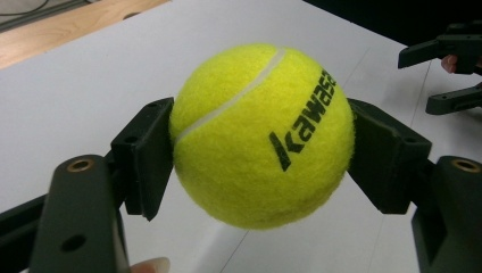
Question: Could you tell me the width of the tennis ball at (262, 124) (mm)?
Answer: The real width of the tennis ball at (262, 124) is roughly 65 millimeters.

